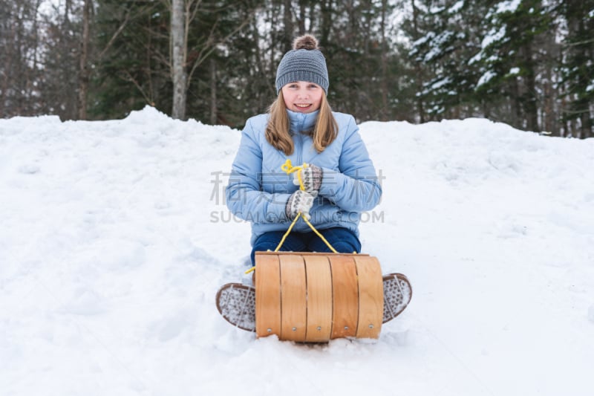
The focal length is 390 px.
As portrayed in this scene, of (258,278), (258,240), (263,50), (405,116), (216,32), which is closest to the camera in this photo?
(258,278)

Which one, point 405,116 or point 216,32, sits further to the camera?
point 405,116

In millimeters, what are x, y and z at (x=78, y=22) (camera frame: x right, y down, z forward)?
(-8540, -6843, 15422)

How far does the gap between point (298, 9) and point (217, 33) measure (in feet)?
13.4

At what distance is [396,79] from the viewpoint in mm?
18000

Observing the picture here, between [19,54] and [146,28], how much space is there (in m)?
7.84

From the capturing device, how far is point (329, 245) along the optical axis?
2.12 metres

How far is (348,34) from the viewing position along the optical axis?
46.2ft

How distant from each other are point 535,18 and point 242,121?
8.48 meters

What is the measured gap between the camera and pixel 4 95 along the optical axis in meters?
13.4

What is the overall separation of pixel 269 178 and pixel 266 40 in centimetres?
1248

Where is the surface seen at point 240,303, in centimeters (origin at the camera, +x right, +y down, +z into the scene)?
(-26, 48, 179)

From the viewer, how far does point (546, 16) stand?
8.63m

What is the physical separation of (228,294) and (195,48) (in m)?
10.2

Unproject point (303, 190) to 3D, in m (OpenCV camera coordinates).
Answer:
(0.03, -0.04, 2.12)

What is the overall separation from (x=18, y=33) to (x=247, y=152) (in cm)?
1706

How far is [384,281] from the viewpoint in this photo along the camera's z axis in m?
1.86

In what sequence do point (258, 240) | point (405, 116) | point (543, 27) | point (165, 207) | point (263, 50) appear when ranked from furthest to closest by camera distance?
point (405, 116), point (263, 50), point (543, 27), point (165, 207), point (258, 240)

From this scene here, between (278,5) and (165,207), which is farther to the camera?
(278,5)

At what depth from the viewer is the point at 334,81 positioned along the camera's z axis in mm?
12359

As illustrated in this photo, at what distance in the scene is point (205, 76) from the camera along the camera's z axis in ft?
40.6

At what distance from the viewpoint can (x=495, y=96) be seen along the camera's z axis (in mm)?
12062

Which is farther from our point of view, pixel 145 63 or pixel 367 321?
pixel 145 63
